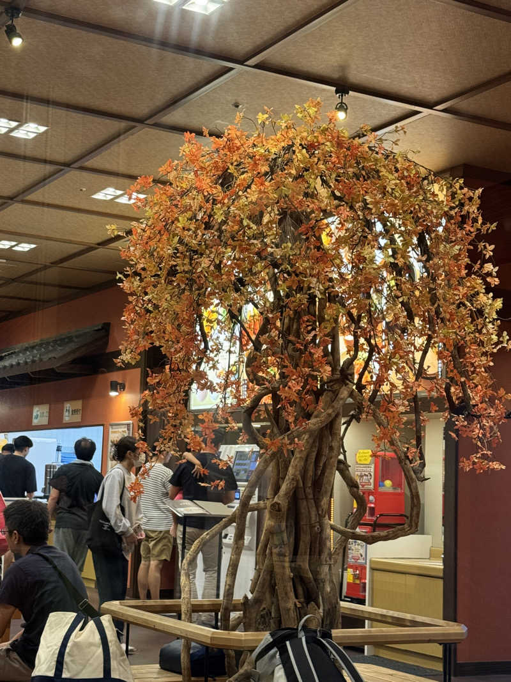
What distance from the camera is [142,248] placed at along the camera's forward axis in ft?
9.50

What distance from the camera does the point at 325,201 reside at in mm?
2783

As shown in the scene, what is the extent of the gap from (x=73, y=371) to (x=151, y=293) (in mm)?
2000

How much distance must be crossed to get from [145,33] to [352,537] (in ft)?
8.04

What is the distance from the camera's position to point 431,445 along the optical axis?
227 inches

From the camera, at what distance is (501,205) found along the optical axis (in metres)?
5.49

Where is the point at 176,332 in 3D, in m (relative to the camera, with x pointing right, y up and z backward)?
(-0.24, 0.03, -2.80)

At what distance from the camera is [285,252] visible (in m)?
2.69

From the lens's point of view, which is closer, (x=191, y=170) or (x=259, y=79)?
(x=191, y=170)

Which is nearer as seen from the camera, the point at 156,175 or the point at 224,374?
the point at 224,374

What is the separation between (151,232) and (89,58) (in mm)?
1752

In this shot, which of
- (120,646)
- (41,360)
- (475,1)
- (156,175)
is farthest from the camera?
(156,175)

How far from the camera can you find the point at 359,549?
5.61 metres

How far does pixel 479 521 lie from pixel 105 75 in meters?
3.31

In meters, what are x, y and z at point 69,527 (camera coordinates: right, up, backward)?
(-0.93, -0.93, -4.56)

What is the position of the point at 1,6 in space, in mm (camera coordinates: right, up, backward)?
(-1064, 1403, -3828)

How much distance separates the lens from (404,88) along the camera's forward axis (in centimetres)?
460

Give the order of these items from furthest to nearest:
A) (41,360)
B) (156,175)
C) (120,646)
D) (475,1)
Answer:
(156,175)
(41,360)
(475,1)
(120,646)

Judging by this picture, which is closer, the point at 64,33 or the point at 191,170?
the point at 191,170

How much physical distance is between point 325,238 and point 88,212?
2.15 meters

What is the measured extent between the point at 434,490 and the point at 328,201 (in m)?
3.68

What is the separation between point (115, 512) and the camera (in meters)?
4.62

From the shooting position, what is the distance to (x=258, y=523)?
3.24 m
